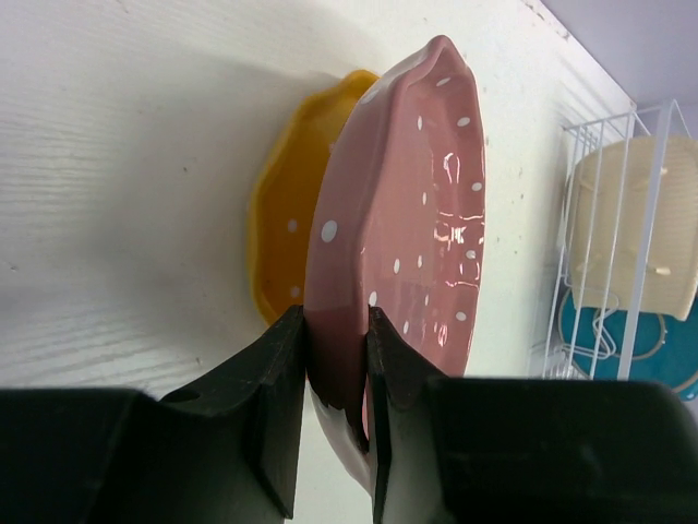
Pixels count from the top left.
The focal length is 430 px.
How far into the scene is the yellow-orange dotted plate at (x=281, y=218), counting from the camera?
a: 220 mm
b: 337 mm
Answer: a
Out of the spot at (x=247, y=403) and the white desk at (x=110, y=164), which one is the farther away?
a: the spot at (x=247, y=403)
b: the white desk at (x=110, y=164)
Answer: b
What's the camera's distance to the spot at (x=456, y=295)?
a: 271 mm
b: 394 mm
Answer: a
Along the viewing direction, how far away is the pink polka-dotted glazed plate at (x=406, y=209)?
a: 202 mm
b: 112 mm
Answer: a
